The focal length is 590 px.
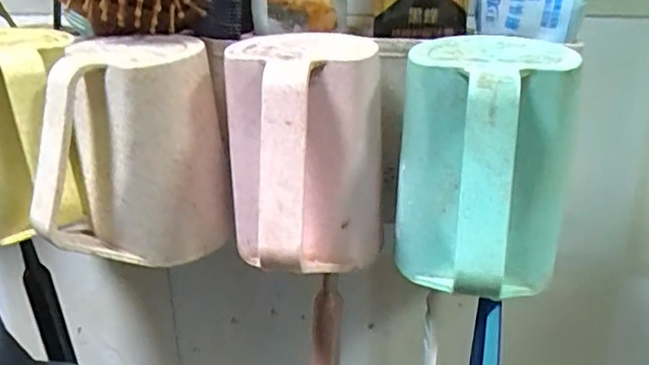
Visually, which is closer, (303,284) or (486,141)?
(486,141)

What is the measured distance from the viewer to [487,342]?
295mm

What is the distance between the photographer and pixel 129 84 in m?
0.246

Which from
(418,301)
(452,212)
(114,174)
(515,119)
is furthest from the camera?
(418,301)

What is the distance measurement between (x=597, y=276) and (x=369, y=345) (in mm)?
156

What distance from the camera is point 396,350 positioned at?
1.332 feet

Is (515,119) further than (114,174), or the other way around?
(114,174)

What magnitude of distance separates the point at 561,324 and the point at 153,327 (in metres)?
0.288

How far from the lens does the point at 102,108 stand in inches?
10.32

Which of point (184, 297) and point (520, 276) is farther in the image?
point (184, 297)

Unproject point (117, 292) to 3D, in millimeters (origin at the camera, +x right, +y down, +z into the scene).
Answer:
(-155, 82, 441)

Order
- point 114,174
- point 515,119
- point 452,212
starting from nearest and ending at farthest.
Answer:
point 515,119 → point 452,212 → point 114,174

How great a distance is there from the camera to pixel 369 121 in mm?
250

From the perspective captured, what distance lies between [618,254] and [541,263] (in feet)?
0.433

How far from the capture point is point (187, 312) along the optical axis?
0.427 m

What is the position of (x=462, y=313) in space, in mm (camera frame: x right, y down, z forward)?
(91, 86, 388)

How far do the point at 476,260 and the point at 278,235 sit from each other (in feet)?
0.245

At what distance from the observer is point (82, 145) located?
0.277 meters

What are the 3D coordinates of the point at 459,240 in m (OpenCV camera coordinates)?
(0.049, 0.021, 0.215)

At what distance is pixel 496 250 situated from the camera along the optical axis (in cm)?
21.1

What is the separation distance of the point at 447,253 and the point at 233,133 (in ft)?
0.353

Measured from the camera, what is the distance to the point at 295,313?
406 millimetres

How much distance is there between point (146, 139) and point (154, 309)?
21.7 cm
